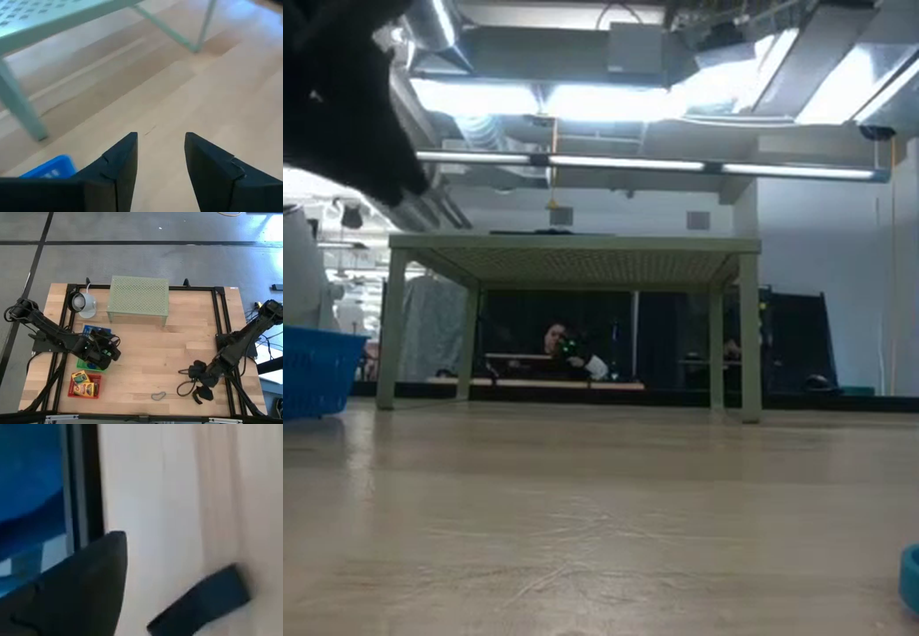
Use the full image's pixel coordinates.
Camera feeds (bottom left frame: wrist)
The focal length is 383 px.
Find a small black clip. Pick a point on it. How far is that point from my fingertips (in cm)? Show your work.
Where the fingertips would meet: at (230, 547), depth ≈ 10.9 cm
Small black clip: at (197, 609), depth ≈ 19.3 cm
Forward = object depth - fingertip depth = 19.3 - 10.9 = 8.4 cm
Right of the fingertips ≈ -0.8 cm
Down from the fingertips ≈ 4.6 cm
Straight-line distance = √(forward² + right² + down²) = √(8.4² + (-0.8)² + 4.6²) = 9.6 cm
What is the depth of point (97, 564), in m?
0.082
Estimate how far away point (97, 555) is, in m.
0.087
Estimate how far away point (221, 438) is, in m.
0.203
